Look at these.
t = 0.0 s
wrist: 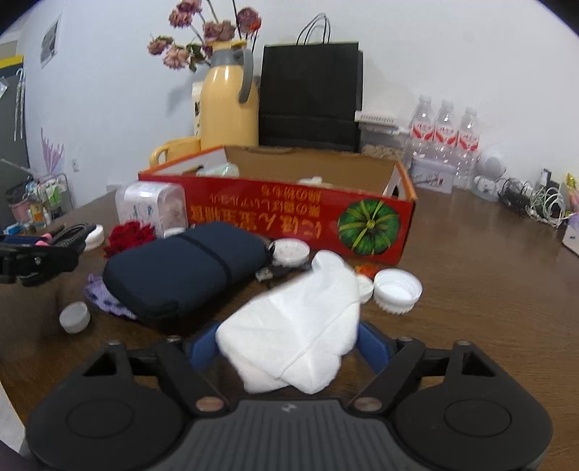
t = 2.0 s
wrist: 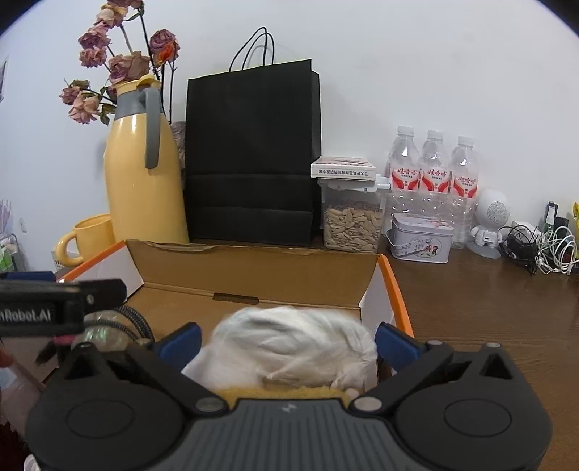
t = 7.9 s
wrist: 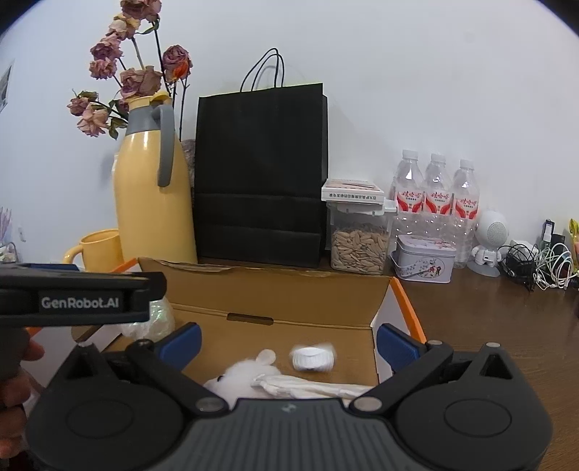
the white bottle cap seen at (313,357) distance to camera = 23.6 cm.
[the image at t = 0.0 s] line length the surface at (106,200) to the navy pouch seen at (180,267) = 42.2 cm.
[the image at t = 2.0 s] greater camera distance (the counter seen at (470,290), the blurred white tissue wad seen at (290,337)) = The counter.
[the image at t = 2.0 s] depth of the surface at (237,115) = 41.8 cm.
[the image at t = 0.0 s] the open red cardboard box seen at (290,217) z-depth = 26.4 cm.
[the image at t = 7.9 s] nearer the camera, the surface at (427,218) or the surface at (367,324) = The surface at (367,324).
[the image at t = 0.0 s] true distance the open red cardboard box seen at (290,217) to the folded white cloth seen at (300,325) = 15.3 cm.
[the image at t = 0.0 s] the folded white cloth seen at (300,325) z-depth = 13.1 cm.
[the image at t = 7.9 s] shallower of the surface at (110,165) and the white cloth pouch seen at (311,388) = The white cloth pouch seen at (311,388).
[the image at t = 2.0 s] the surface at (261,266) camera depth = 29.4 cm.
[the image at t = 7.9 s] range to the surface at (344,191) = 39.2 cm.
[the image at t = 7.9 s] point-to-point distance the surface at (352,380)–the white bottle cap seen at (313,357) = 4.4 cm.
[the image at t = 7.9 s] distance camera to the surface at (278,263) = 49.9 cm.
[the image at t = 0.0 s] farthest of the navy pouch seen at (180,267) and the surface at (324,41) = The surface at (324,41).
